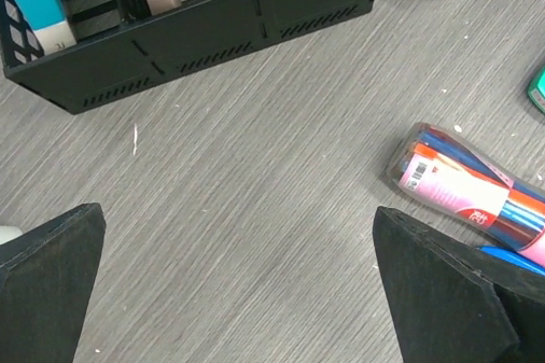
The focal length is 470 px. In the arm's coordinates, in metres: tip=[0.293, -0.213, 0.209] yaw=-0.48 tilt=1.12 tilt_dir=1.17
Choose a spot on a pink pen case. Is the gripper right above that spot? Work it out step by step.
Pink pen case: at (488, 199)
Spot straight below the gripper: (284, 246)
Gap right in the image ≈ 0.128 m
Gap up in the image ≈ 0.024 m
Image right, in the arm's axes = (cos(yaw), sin(yaw)) = (cos(-0.48), sin(-0.48)) = (0.887, -0.462)
Image up, in the arm's axes = (-sin(yaw), cos(yaw)) = (0.462, 0.887)
Move = gap right × image right + gap up × image up = 0.128 × (0.887, -0.462) + 0.024 × (0.462, 0.887) = (0.125, -0.038) m
Target = tip + move = (0.293, -0.213) + (0.125, -0.038) = (0.418, -0.251) m
Distance to move = √(0.125² + (-0.038)²) = 0.131 m
Lined up (within 0.02 m)? 0.131 ≥ 0.02, so no
